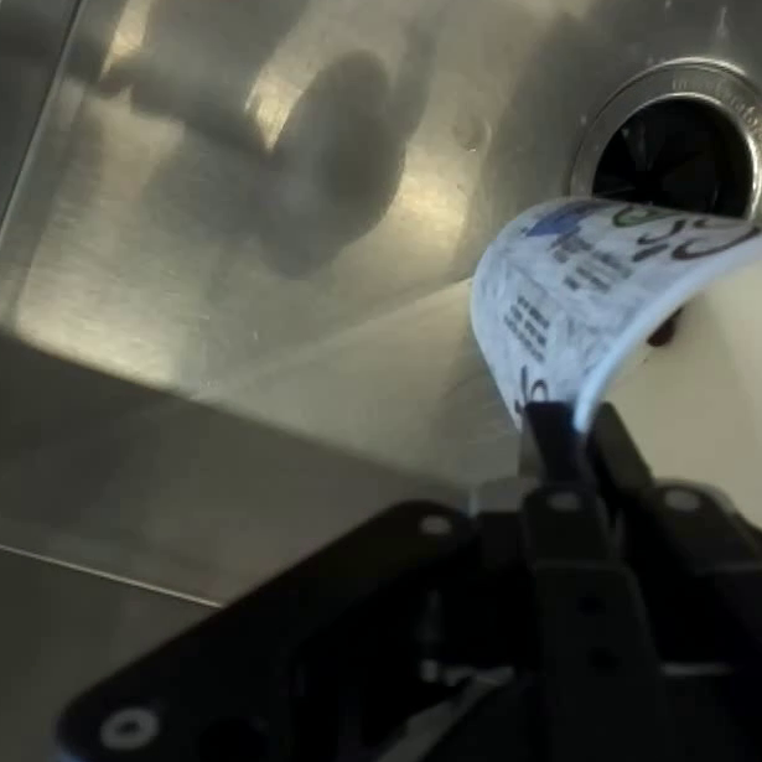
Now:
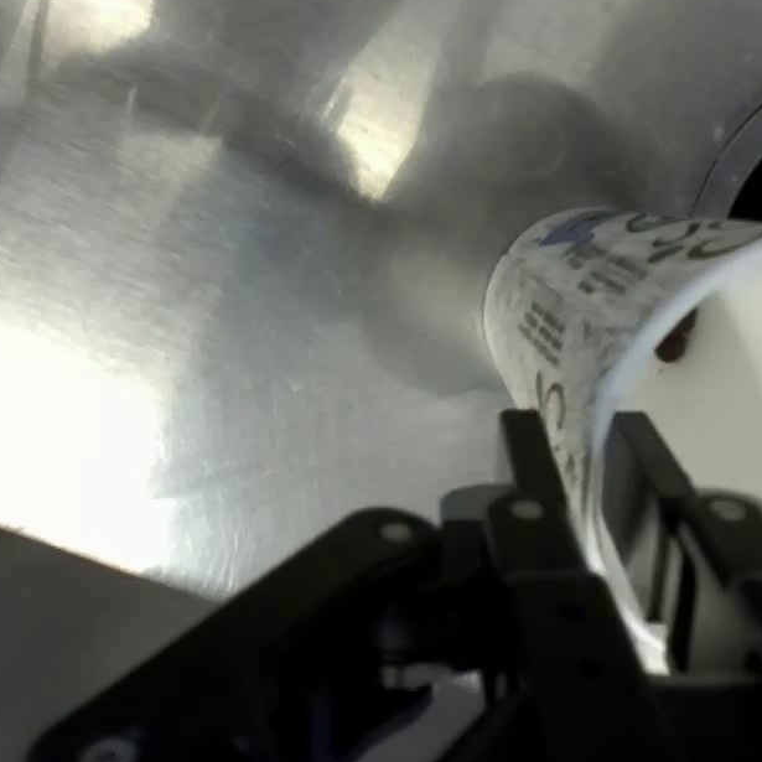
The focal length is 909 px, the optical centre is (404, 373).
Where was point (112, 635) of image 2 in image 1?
[227, 462]
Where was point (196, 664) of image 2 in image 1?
on the gripper
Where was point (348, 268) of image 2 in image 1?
[363, 217]
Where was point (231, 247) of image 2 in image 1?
[292, 207]
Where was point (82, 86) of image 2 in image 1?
[203, 116]
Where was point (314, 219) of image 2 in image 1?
[341, 188]
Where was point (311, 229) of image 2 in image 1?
[339, 194]
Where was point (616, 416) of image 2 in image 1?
moved
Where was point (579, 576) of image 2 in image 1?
on the gripper
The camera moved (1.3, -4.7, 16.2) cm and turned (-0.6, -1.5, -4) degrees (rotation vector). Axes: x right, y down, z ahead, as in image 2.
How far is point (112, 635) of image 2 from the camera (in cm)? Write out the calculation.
In image 1: (227, 462)
Lens distortion: small
With the camera's turn undone = (227, 462) rotated by (0.6, 1.5, 4) degrees = (246, 440)
Shift in y = 440 - 635 = -195 px
Pixels from centre = 440 - 373 = 67 px
Depth = (focal length * move down - pixels from centre * move ahead) / shift = (909 * (-4.7) - 67 * 16.2) / (-195) = (-4272.3 - 1085.4) / (-195) = -5357.7 / (-195) = 27.5 cm
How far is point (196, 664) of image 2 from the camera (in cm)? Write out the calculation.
In image 1: it moves with the camera, so can't triangulate
Depth by eye: about 9.4 cm
